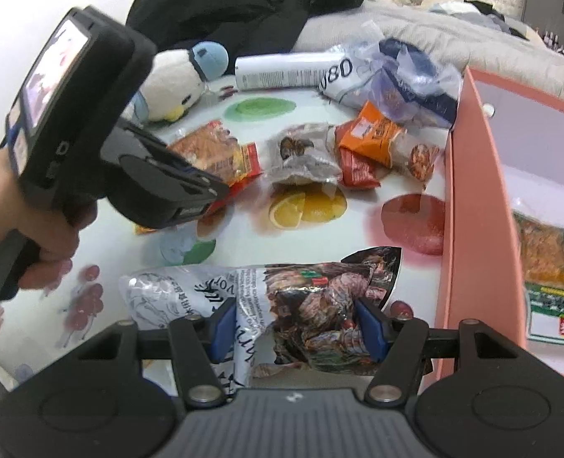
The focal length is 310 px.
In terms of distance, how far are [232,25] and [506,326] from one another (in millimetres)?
653

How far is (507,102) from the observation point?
264 millimetres

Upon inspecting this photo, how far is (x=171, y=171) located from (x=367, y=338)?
14.7 cm

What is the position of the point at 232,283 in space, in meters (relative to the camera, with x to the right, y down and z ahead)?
(-0.022, 0.024, 0.136)

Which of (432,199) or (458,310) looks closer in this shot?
(458,310)

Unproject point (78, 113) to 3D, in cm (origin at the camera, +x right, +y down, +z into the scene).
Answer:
(-8.4, -4.7, 10.0)

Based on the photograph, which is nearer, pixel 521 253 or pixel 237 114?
pixel 521 253

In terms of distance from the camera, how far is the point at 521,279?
8.9 centimetres

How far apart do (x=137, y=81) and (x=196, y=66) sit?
13.77 inches

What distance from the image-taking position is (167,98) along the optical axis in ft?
1.297

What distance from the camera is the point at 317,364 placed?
126 mm

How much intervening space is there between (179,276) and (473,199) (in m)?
0.188

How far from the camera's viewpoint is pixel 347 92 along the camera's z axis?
15.27 inches

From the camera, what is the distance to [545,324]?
0.156 metres

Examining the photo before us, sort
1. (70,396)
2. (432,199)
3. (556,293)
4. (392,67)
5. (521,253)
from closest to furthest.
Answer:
(70,396) → (556,293) → (521,253) → (432,199) → (392,67)

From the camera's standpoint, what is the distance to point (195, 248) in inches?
10.64

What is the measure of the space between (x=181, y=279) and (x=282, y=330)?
5.4cm

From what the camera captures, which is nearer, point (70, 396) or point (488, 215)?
point (70, 396)

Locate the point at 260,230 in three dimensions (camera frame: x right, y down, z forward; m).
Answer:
(-0.020, 0.002, 0.279)

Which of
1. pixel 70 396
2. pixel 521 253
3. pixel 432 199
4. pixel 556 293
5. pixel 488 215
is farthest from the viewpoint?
pixel 432 199

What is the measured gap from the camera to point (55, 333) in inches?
8.21

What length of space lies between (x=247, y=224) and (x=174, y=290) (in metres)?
0.154

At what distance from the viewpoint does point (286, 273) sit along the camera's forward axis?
13.4 centimetres
